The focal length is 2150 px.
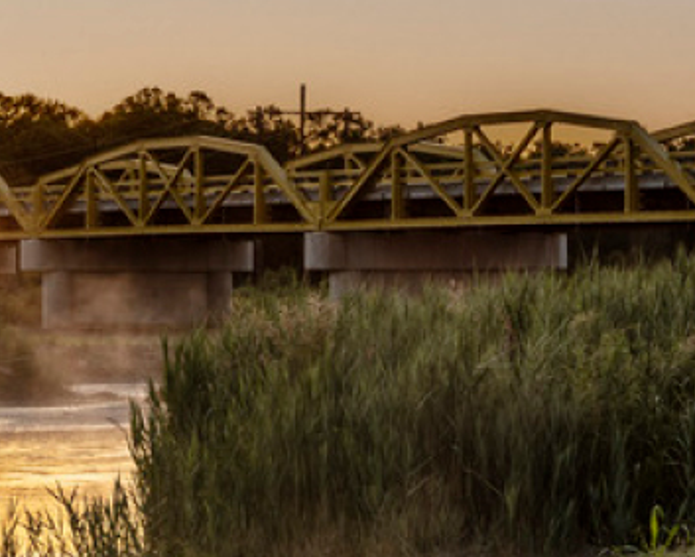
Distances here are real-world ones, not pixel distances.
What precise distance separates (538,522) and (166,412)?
10.3 feet

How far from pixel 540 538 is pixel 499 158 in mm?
46514

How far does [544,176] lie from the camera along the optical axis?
58354 millimetres

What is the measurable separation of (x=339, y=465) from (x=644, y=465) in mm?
1912

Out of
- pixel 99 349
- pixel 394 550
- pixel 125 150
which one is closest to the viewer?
pixel 394 550

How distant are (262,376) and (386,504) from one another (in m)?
1.76

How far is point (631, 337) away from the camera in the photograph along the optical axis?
630 inches

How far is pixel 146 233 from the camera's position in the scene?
250ft

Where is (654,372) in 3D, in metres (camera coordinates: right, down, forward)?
(1.99, 0.61, 14.16)

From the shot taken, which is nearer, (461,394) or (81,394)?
(461,394)

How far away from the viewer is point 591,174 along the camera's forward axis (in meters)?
58.8

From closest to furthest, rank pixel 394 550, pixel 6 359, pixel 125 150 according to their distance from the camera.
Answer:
pixel 394 550 < pixel 6 359 < pixel 125 150

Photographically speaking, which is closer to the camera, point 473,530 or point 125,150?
point 473,530

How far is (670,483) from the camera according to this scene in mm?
13715

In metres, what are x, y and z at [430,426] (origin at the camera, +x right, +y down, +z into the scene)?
(0.52, 0.93, 13.61)

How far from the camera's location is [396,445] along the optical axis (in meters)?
13.5

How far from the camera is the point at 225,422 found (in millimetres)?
14423

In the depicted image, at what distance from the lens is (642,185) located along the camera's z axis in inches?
2316

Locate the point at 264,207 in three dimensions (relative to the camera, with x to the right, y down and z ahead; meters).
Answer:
(-2.80, -2.40, 72.73)

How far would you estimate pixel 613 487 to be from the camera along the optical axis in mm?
13380

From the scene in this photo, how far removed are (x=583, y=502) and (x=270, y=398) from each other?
6.96 feet

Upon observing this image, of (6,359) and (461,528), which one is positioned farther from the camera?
(6,359)

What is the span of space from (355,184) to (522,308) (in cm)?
5021
